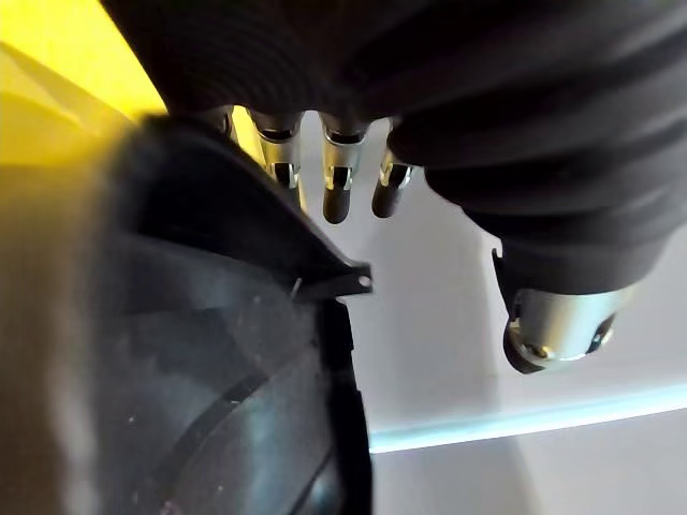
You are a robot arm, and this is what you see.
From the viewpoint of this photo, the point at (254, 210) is 90 mm away.
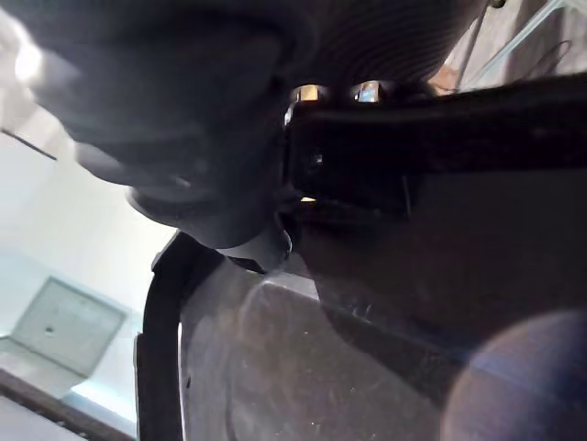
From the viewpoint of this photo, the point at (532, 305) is 65 mm away.
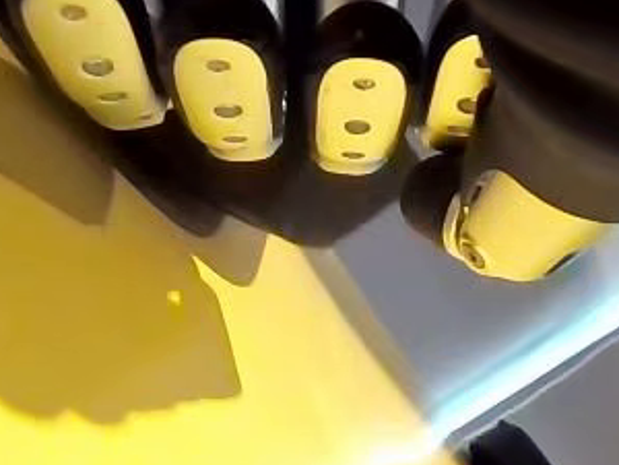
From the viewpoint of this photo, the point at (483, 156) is 85 mm away.
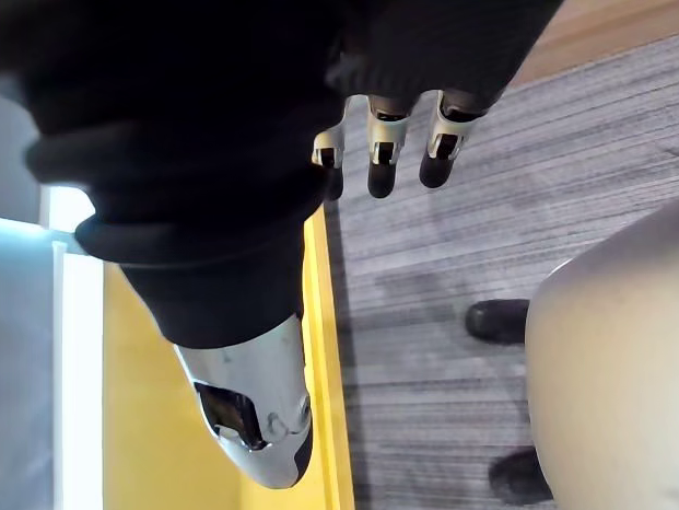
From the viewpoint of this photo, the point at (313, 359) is 459 mm away.
